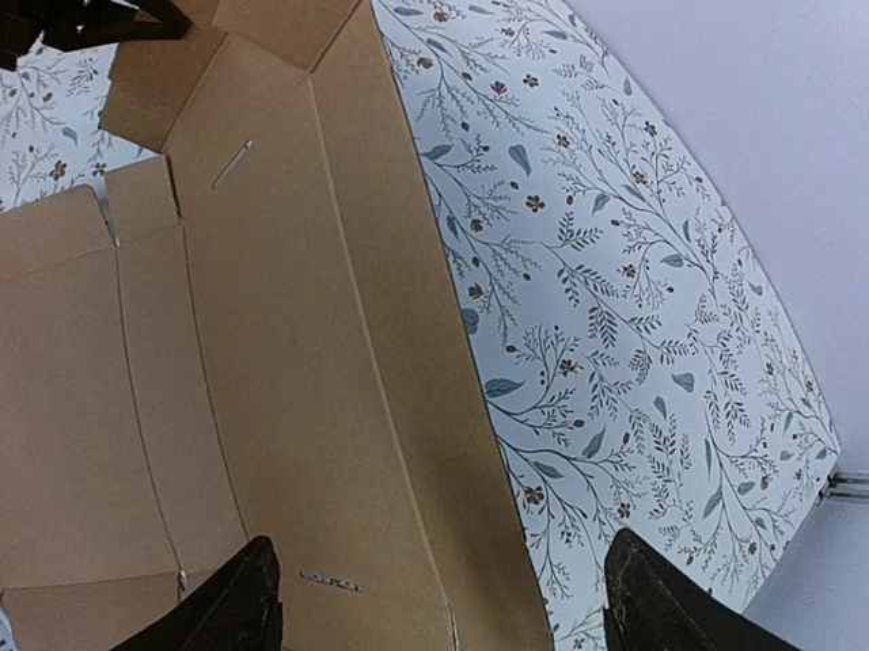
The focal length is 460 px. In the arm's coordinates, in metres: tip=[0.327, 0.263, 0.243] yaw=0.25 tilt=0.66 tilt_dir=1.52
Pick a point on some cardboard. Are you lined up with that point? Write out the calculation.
Cardboard: pixel (242, 372)
Where the gripper would land, going straight down: (391, 494)
Gap right in the picture: about -0.080 m
Gap up in the picture: about 0.059 m
Picture right, in the arm's axes = (cos(yaw), sin(yaw)) = (cos(0.25), sin(0.25)) = (0.969, 0.247)
Picture up, in the arm's axes = (-sin(yaw), cos(yaw)) = (-0.247, 0.969)
Move = gap right * picture right + gap up * picture up = -0.080 * (0.969, 0.247) + 0.059 * (-0.247, 0.969) = (-0.092, 0.037) m
New position = tip + move = (0.327, 0.263) + (-0.092, 0.037) = (0.235, 0.300) m
Distance to move = sqrt((-0.092)^2 + 0.037^2) = 0.099 m
Lined up (within 0.02 m)? 0.099 >= 0.02, so no
